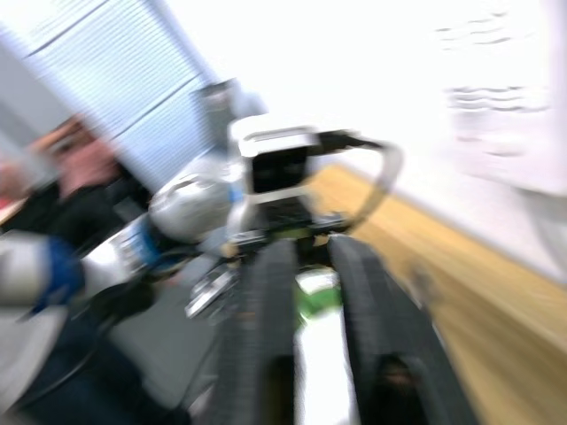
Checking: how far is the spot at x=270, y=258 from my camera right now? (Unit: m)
0.083 m
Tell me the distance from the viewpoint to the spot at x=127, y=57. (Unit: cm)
125.3 cm
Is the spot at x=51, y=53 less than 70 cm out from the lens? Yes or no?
no
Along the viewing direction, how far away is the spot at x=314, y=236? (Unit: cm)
22.6 cm
